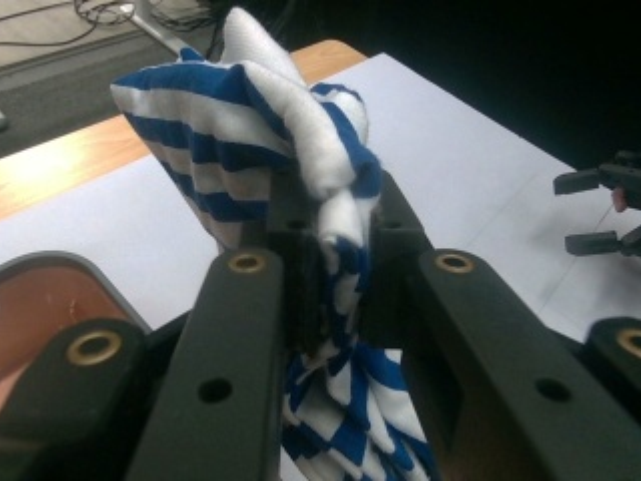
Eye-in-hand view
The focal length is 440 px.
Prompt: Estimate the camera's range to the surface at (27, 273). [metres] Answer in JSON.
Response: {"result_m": 0.259}

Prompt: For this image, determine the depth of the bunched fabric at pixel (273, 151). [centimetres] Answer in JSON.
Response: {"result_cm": 10.8}

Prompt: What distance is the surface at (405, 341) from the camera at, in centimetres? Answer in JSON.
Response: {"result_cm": 9.0}

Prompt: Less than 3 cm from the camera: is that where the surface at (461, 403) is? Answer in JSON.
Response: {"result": false}

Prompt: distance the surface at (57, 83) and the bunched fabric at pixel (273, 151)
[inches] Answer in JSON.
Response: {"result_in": 72.1}

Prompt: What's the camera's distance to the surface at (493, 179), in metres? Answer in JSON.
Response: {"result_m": 0.550}

